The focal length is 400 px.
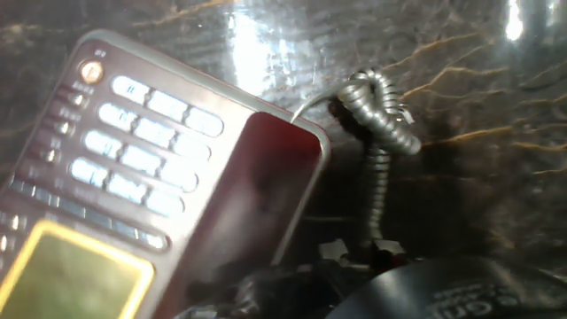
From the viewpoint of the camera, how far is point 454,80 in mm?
278

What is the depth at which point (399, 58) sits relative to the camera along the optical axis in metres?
0.274

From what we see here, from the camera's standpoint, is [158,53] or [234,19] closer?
[158,53]

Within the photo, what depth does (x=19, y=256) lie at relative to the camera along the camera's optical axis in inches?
8.97

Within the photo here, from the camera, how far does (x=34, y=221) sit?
0.753ft

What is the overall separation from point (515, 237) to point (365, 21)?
0.192 m

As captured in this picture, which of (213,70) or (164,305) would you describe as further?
(213,70)

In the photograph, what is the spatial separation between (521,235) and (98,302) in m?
0.290

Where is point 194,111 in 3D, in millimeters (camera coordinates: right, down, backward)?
(-57, -31, -242)

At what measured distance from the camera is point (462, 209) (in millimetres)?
293

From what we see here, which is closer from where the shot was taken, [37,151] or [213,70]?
[37,151]

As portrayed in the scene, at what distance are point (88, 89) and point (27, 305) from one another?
127 millimetres

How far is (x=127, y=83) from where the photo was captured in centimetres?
23.7

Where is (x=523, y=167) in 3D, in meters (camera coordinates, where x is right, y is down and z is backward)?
(0.168, 0.004, -0.290)

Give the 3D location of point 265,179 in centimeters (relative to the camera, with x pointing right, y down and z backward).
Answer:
(-1.5, 1.1, -25.0)

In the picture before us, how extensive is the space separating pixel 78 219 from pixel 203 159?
0.256 ft

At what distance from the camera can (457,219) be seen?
0.964ft

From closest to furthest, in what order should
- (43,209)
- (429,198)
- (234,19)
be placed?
1. (43,209)
2. (234,19)
3. (429,198)

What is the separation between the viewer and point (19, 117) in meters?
0.268

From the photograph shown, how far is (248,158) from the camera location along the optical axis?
247mm

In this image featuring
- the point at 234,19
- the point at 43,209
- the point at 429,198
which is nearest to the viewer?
the point at 43,209

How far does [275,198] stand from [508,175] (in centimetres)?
17.2

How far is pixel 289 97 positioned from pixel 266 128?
38mm
